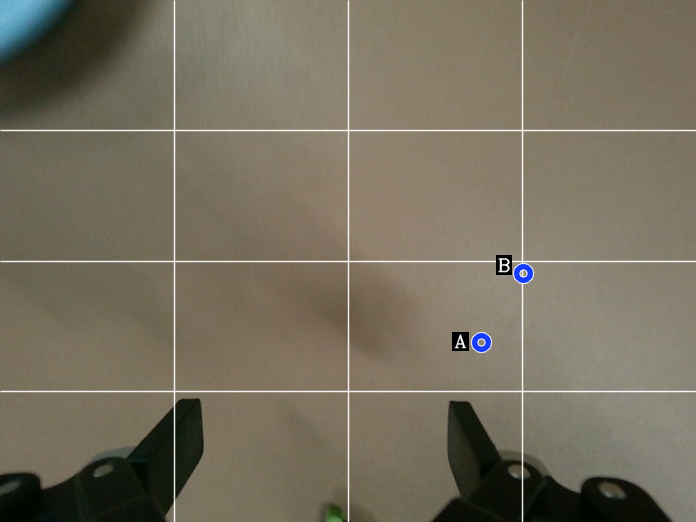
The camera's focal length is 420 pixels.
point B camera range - 191 millimeters
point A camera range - 196 millimeters
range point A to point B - 37 millimeters
